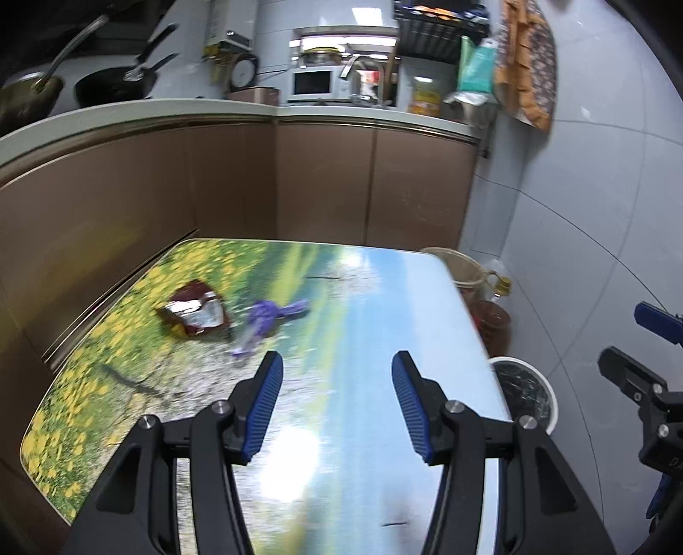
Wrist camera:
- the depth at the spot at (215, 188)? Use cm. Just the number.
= 73.1
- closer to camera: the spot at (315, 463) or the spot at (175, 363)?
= spot at (315, 463)
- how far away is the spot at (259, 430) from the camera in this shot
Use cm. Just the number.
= 7.6
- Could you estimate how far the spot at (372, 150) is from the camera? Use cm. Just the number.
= 101.0
